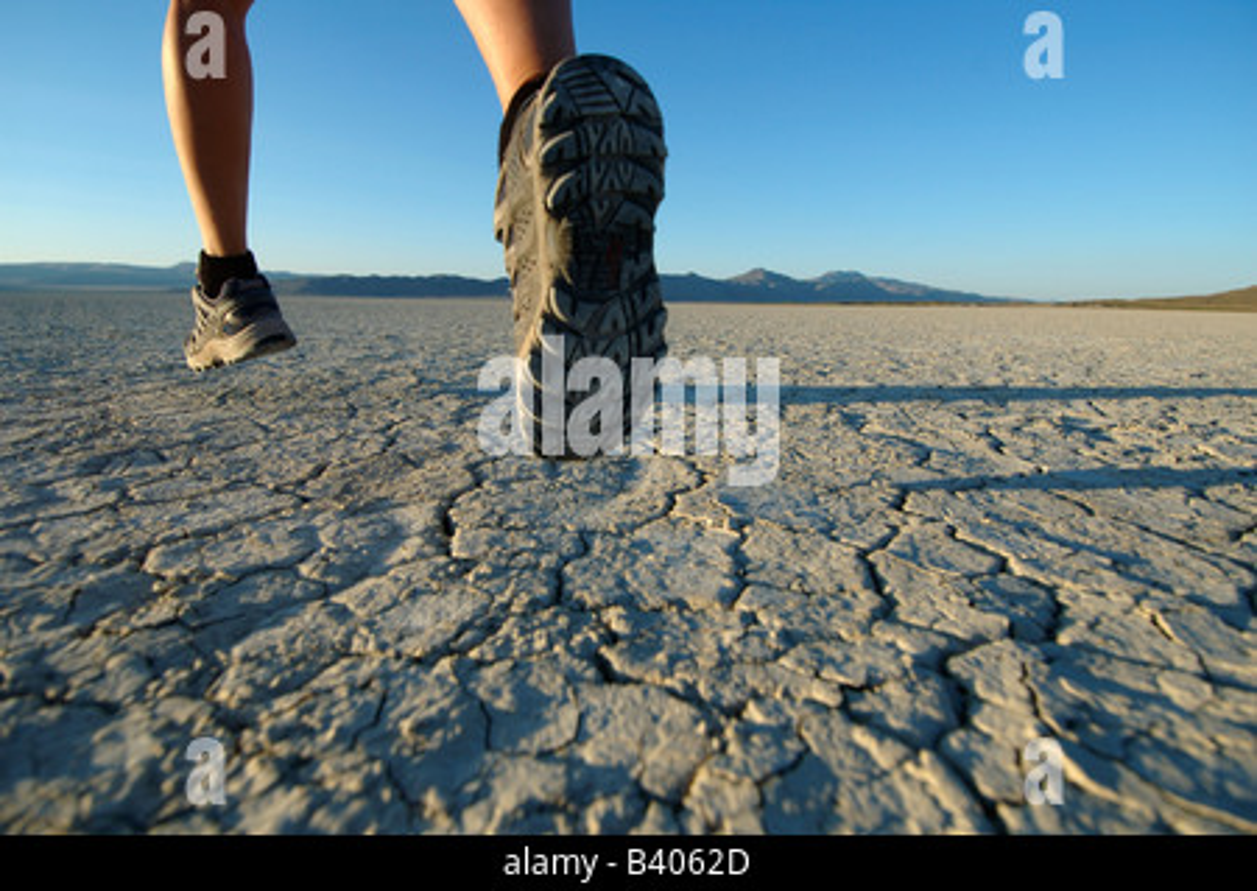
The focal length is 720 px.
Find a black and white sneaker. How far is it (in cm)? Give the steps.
Location: (582, 230)
Opposite edges: (568, 453), (593, 57)
Size in pixels = sqrt((593 - 568)^2 + (453 - 57)^2) = 397 px
Physical size: about 26.0 cm
Distance from the camera = focal length * physical size / size in pixels = 720 * 26.0 / 397 = 47.2 cm
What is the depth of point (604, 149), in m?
0.46
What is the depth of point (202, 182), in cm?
63.5
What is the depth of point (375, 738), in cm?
35.3
